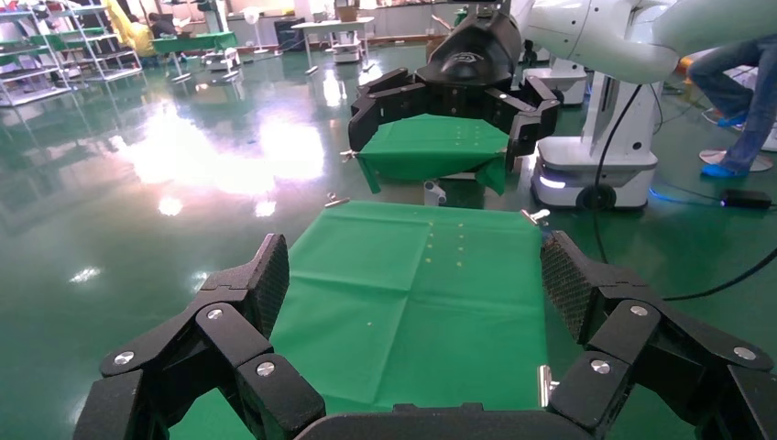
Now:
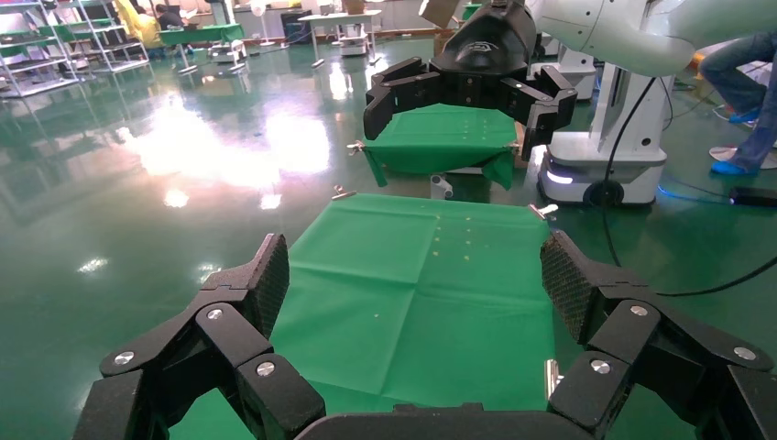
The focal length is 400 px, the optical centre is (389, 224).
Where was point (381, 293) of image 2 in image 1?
[375, 301]
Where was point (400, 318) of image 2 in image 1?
[394, 325]
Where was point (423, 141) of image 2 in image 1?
[416, 148]
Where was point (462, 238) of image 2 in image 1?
[455, 244]
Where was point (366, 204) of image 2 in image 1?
[360, 212]
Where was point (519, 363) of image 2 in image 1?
[513, 369]
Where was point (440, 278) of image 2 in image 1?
[433, 284]
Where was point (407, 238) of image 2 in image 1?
[400, 245]
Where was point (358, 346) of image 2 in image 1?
[352, 354]
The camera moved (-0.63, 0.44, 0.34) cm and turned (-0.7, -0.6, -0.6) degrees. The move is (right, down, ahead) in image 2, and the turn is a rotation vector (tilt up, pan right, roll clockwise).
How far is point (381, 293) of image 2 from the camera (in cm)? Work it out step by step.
Same point in image 1: (375, 301)
Lens distortion: small
Without the rotation = (375, 301) rotated by (0.7, 0.6, 0.6) degrees = (378, 296)
Shift in x = 378 − 381 = -3 px, too small to triangulate
Depth ≈ 82.5 cm
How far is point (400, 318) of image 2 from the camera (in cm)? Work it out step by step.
Same point in image 1: (394, 325)
Lens distortion: small
Without the rotation = (394, 325) rotated by (0.7, 0.6, 0.6) degrees = (397, 320)
Shift in x = 397 − 400 = -3 px, too small to triangulate
Depth ≈ 77.0 cm
